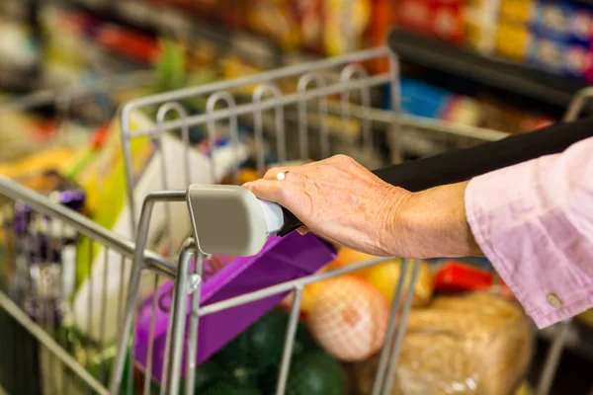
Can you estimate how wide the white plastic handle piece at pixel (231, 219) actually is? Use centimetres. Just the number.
6.2
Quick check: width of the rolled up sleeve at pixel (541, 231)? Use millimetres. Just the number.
140
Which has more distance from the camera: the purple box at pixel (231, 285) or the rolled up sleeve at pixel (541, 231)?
purple box
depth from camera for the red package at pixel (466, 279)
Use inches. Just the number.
62.3
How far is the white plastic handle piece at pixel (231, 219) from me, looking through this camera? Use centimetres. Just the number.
103.3
